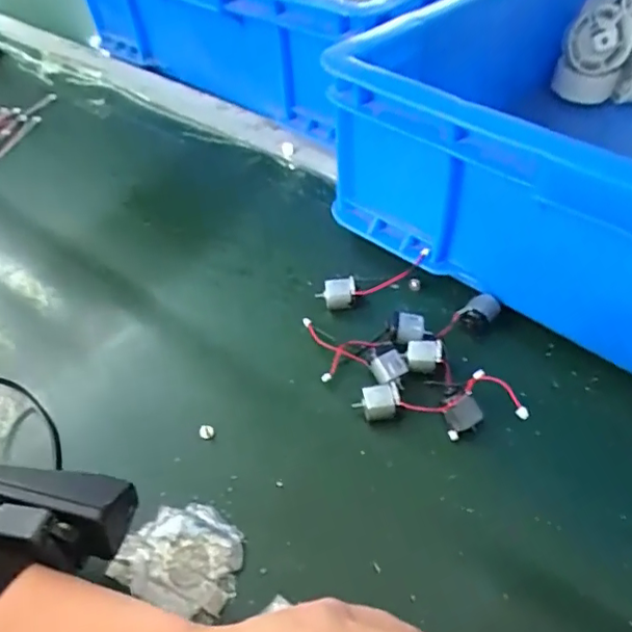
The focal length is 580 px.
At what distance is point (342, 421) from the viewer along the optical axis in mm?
342

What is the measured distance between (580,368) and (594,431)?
1.59 inches

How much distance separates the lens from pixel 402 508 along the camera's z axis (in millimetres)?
306

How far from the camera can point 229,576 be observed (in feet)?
0.960

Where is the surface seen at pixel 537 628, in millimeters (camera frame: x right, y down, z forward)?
(103, 145, 270)

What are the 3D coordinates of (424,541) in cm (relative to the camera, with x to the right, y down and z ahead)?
(5.5, 11.5, 29.6)

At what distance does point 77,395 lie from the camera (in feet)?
1.304

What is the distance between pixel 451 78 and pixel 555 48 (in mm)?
131

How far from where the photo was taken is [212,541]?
0.301 m

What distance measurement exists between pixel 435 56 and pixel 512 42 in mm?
102

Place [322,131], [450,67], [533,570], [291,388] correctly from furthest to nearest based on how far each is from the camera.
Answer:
[322,131] > [450,67] > [291,388] > [533,570]

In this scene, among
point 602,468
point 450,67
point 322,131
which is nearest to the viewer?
point 602,468

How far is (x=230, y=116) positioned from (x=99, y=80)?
217mm

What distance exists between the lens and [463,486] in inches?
12.31

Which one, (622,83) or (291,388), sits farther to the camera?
(622,83)

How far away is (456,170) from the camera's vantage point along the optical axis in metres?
0.330

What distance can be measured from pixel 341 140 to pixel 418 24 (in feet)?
0.271

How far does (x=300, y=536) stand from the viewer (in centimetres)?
30.3

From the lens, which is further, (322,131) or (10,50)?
(10,50)

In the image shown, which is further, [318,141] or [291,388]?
[318,141]

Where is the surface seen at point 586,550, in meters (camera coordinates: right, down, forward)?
(0.134, 0.116, 0.289)

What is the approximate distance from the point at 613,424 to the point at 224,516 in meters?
0.224

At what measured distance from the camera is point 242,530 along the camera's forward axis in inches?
12.13
